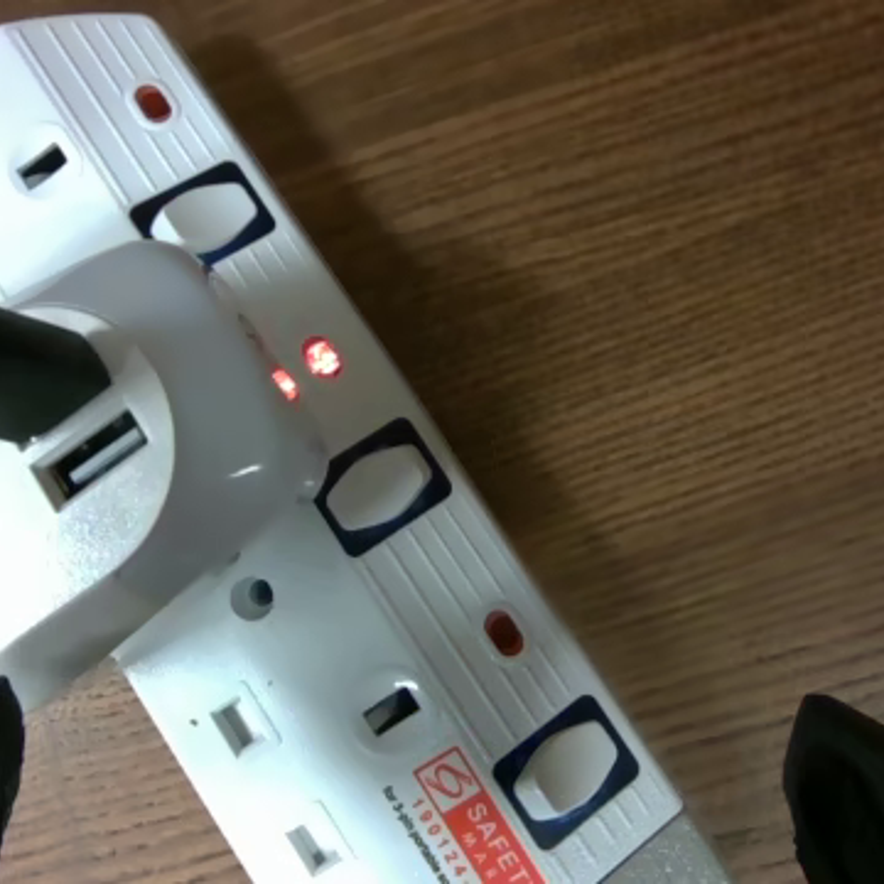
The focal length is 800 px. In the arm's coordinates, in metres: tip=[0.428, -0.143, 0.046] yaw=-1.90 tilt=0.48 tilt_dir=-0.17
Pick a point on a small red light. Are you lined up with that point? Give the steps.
Small red light: pixel (322, 362)
Spot straight below the gripper: (421, 670)
Gap right in the picture ≈ -0.017 m
Gap up in the picture ≈ 0.050 m
Picture right, in the arm's axes = (cos(yaw), sin(yaw)) = (cos(-1.90), sin(-1.90)) = (-0.323, -0.946)
Picture up, in the arm's axes = (-sin(yaw), cos(yaw)) = (0.946, -0.323)
Move = gap right × picture right + gap up × picture up = -0.017 × (-0.323, -0.946) + 0.050 × (0.946, -0.323) = (0.053, 0.000) m
Goal = tip + move = (0.428, -0.143) + (0.053, 0.000) = (0.481, -0.143) m
Distance to move = √(0.053² + 0.000²) = 0.053 m
Lined up (within 0.02 m)? 0.053 ≥ 0.02, so no
